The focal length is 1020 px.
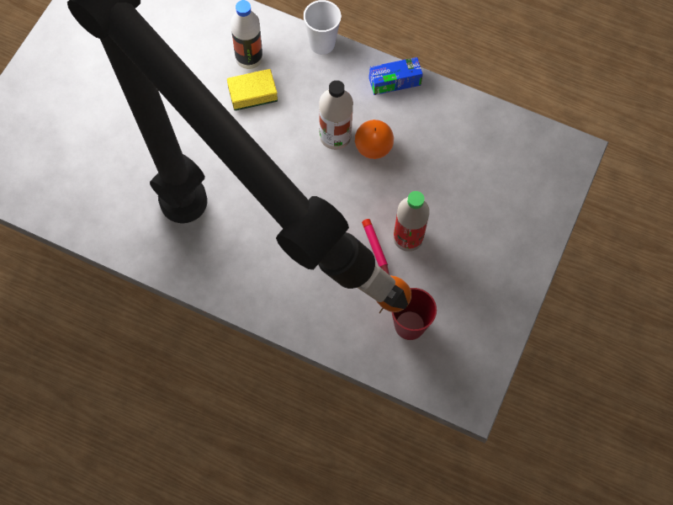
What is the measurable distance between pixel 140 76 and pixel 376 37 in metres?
1.64

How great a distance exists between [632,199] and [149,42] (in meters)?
1.87

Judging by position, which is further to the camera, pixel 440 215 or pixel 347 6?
pixel 347 6

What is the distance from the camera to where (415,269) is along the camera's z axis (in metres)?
1.99

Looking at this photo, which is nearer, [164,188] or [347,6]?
[164,188]

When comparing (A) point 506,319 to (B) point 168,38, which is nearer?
(A) point 506,319

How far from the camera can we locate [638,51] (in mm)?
3131

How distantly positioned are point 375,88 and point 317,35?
16.0 cm

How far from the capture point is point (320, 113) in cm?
198.4

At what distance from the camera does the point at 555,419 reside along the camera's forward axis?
2693 millimetres

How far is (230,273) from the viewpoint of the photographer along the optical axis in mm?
1977

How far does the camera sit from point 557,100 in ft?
10.04

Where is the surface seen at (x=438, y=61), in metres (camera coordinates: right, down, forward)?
(0.311, -0.580, 3.108)

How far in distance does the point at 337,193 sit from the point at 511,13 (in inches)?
55.15

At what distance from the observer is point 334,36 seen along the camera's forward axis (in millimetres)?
2115

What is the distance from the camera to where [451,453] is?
8.714 feet

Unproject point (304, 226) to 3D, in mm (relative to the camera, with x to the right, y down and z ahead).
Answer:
(-44, -36, 1419)
